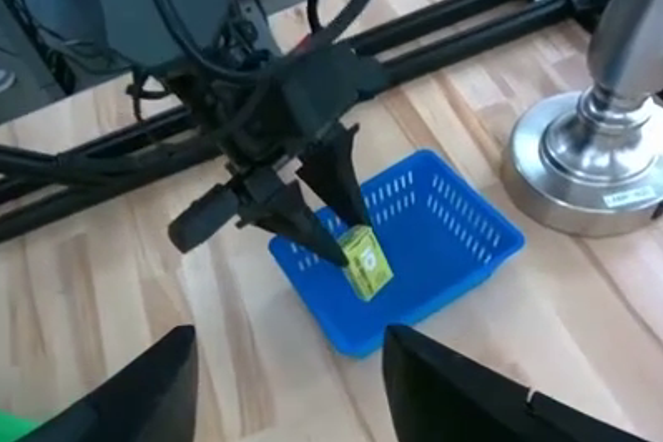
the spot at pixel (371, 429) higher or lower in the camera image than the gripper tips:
Lower.
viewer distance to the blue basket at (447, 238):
17.7 in.
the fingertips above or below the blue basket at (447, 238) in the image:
Below.
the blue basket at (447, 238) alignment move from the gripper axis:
Right by 6.0 in, down by 3.2 in.
